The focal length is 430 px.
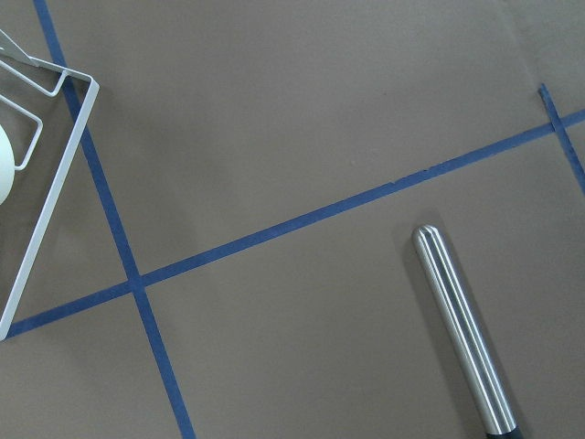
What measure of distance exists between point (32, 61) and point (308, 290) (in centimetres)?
30.2

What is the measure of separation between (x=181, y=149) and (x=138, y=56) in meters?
0.092

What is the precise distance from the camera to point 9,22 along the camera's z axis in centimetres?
36.6

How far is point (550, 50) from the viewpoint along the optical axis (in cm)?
40.0

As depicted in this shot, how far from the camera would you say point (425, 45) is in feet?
1.285

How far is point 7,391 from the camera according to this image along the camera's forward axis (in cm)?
33.2

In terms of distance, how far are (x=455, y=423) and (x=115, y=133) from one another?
1.236 ft

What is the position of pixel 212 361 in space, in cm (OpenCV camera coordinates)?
(-6.5, 11.4, 34.6)

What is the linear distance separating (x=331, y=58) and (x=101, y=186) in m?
0.229

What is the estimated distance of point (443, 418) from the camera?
1.162 feet

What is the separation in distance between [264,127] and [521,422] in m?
0.334

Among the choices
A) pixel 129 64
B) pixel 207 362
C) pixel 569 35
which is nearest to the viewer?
pixel 207 362

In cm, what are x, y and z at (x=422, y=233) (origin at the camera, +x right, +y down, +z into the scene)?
(11.2, 1.0, 36.8)

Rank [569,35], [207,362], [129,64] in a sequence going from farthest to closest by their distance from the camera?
[569,35] > [129,64] > [207,362]

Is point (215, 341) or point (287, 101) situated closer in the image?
point (215, 341)

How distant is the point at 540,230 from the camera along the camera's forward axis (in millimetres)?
379

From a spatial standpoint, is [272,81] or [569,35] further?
[569,35]

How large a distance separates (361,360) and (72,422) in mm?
235

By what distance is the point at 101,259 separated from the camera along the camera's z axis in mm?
349

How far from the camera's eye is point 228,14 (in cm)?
38.1

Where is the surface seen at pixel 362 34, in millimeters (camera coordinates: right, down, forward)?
(63, -172, 389)

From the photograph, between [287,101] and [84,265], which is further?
[287,101]

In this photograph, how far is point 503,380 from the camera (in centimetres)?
36.1
